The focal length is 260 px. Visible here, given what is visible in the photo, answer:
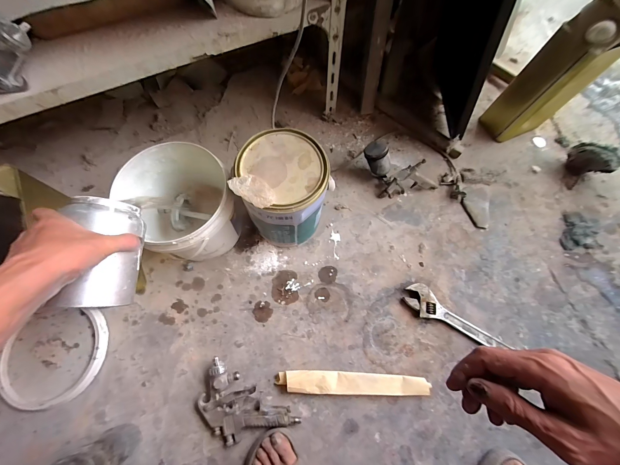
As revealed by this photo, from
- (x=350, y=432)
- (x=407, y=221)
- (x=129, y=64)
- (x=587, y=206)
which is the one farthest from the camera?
(x=587, y=206)

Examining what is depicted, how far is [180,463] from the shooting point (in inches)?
18.96

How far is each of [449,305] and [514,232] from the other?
0.934 feet

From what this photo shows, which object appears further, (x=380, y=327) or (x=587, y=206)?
(x=587, y=206)

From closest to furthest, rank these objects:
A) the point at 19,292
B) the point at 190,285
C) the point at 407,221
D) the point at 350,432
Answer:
the point at 19,292, the point at 350,432, the point at 190,285, the point at 407,221

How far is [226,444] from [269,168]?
1.672 feet

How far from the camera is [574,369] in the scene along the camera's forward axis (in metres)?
0.199

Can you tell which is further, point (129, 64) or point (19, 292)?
point (129, 64)

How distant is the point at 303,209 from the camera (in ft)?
1.439

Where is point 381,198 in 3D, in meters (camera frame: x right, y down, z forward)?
(0.188, -0.090, 0.684)

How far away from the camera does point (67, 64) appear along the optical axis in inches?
17.01

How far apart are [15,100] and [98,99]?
42.2 centimetres

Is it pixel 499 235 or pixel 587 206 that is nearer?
pixel 499 235

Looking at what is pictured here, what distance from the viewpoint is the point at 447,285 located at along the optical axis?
0.611 metres

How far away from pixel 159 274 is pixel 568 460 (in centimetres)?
66.3

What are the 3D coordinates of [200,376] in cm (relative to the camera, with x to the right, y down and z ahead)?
(-22.1, 29.2, 53.1)

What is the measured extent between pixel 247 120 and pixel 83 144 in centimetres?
45.9

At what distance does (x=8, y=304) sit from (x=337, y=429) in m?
0.534

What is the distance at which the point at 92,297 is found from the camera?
326 millimetres

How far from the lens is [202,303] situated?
0.576m

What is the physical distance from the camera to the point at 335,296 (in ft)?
1.941

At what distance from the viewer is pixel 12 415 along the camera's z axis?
50.0 cm

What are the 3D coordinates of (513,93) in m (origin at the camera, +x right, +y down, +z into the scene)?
(0.570, -0.390, 0.734)
